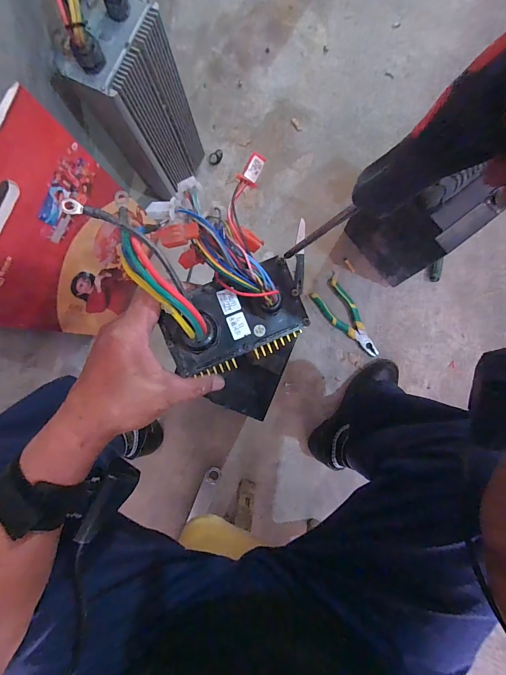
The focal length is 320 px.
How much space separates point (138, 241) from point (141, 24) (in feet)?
1.366

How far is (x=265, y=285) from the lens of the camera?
227mm

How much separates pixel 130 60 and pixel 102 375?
1.435ft

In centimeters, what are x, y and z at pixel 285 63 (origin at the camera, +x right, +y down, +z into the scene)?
(7.6, -63.7, 75.2)

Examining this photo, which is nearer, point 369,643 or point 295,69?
point 369,643

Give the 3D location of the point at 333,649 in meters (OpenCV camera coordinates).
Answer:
(0.086, 0.333, 0.346)

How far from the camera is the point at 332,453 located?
644 mm

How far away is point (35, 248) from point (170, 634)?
0.511 meters

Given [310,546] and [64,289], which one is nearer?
[310,546]

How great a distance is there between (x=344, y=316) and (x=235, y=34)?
0.698 metres

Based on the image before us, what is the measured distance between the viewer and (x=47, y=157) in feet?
1.358

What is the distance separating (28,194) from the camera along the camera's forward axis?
0.409m

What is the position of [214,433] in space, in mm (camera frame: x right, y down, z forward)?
(-88, 222, 751)

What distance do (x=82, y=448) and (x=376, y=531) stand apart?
331 millimetres

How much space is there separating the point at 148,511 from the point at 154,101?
2.650ft

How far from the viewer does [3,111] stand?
1.139ft

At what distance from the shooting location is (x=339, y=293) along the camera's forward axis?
73.9cm

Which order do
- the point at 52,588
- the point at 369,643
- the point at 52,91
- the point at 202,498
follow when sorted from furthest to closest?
the point at 202,498, the point at 52,91, the point at 369,643, the point at 52,588

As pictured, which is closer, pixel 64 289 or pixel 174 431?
pixel 64 289

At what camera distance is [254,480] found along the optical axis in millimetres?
750

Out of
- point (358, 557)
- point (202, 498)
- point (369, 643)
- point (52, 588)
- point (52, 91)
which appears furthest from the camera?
point (202, 498)

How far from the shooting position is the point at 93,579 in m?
0.331

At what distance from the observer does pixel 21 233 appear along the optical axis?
42.0 cm
